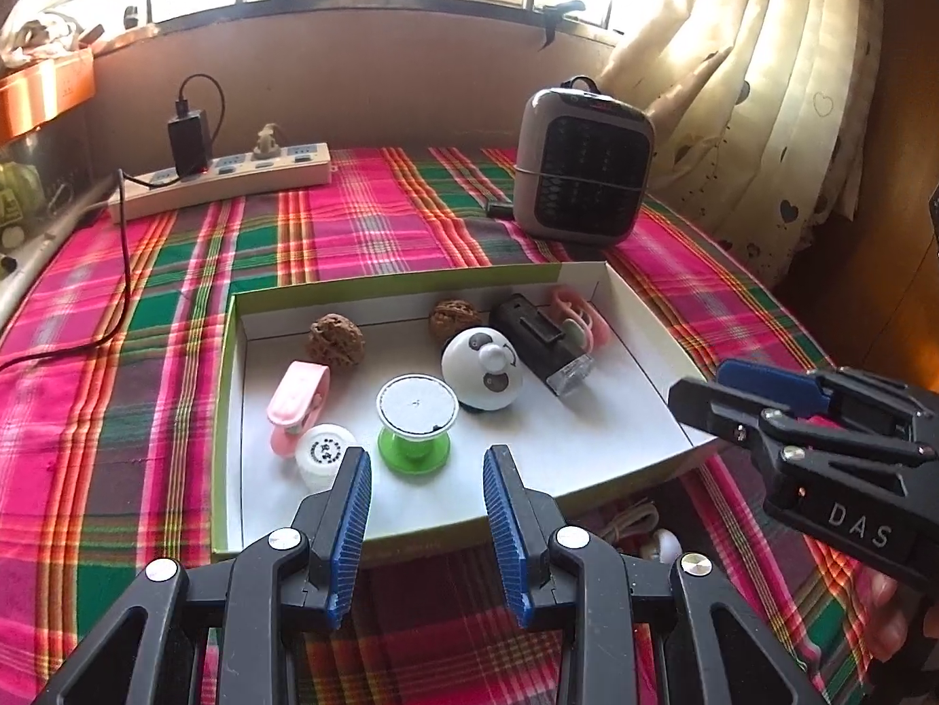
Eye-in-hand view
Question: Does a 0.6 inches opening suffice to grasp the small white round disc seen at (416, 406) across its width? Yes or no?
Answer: No

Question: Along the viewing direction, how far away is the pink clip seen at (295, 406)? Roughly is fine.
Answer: 7 inches

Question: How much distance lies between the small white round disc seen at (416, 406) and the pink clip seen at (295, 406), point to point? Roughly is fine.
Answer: 2 inches

